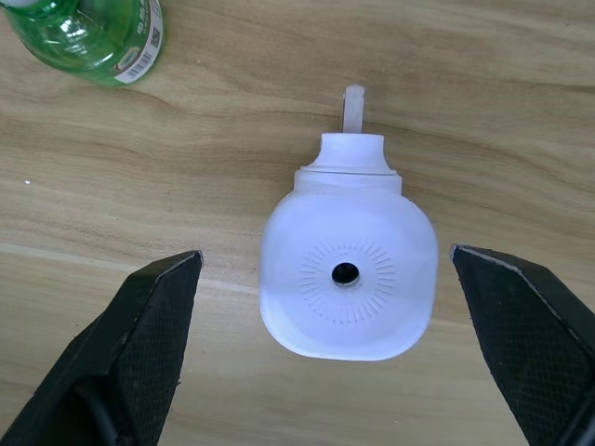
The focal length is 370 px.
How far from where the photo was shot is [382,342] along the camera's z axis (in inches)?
3.92

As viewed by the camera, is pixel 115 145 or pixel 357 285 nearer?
pixel 357 285

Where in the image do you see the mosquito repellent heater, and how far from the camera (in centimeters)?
(348, 272), 10.0 centimeters

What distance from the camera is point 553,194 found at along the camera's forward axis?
14.2 centimetres

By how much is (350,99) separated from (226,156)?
2.16 inches

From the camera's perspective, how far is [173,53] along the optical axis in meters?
0.14

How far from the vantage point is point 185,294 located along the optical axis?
8.9 centimetres

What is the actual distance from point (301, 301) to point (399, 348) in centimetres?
3.0

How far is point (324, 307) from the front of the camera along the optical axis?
101mm

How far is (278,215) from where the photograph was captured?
4.09 inches

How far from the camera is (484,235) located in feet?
0.48

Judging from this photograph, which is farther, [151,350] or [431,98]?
[431,98]

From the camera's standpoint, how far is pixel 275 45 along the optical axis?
0.14 meters

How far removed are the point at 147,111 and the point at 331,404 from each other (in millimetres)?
152

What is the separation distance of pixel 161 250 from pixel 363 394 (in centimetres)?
11.1

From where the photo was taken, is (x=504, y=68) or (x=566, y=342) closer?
(x=566, y=342)

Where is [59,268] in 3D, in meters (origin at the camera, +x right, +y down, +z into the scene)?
(-0.107, 0.021, 0.161)

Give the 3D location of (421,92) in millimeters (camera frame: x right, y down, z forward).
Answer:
(47, -49, 138)
